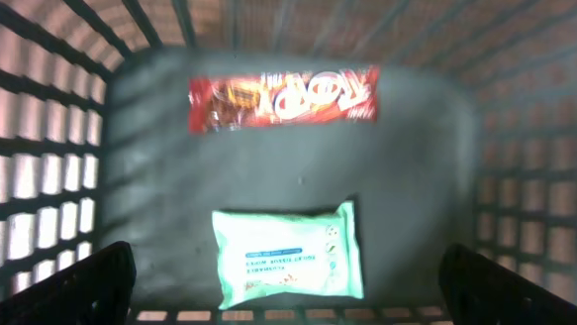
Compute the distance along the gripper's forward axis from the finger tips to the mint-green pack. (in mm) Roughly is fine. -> 139 mm
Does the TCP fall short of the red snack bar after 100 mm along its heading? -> yes
